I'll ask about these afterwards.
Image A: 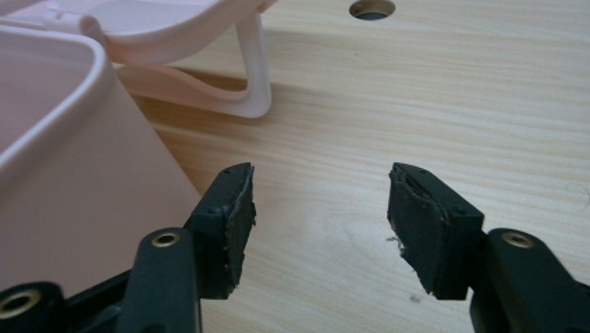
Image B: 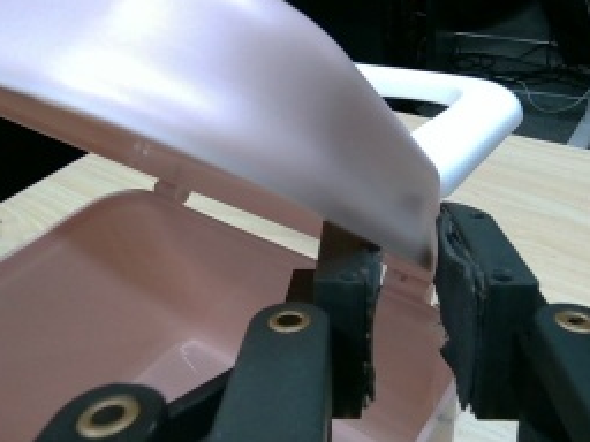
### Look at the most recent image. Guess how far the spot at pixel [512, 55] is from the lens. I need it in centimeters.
~199.0 centimeters.

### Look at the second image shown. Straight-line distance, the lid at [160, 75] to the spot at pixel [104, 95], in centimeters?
~0.7 centimeters.

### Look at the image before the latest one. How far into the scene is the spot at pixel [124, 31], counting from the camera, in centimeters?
~11.8 centimeters.

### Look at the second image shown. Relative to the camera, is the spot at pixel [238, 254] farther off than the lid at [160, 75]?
Yes.

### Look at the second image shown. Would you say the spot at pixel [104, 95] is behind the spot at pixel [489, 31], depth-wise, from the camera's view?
No.

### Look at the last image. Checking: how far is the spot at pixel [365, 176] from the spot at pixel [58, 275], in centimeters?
~24.5 centimeters.

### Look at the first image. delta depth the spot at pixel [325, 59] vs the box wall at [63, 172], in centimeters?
~19.8 centimeters.

